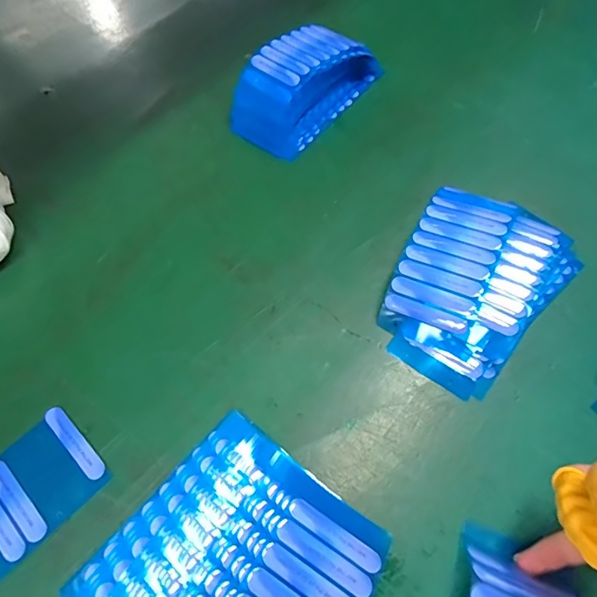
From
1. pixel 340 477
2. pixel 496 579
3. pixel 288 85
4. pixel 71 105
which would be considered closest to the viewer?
pixel 496 579

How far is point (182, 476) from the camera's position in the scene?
237 mm

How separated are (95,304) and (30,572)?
0.153m

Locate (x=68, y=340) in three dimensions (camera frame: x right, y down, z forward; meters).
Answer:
(-0.148, 0.027, 0.285)

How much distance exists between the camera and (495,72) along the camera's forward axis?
41.6cm

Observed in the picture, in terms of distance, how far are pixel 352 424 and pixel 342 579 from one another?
0.256 ft

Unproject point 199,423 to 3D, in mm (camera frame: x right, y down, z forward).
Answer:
(-57, 73, 258)

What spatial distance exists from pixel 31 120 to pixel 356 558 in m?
0.429

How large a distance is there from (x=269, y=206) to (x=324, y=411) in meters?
0.161

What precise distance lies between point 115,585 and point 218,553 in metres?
0.049

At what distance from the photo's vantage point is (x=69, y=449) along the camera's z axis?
0.247 metres

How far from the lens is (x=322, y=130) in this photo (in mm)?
382

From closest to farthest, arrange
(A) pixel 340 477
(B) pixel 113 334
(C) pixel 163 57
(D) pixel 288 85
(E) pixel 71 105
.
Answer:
(A) pixel 340 477
(B) pixel 113 334
(D) pixel 288 85
(E) pixel 71 105
(C) pixel 163 57

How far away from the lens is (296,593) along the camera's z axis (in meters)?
0.204

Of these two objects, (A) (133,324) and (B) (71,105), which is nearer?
(A) (133,324)

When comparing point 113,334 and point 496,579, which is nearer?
point 496,579

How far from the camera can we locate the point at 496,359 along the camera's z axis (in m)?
0.275

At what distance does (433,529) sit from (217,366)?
0.151 meters

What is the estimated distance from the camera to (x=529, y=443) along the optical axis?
0.830 feet

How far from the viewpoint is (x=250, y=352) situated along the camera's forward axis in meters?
0.281

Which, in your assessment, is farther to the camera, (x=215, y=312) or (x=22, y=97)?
(x=22, y=97)

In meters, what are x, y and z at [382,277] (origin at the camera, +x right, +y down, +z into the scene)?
(0.058, -0.015, 0.305)

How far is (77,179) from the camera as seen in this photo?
35.4cm
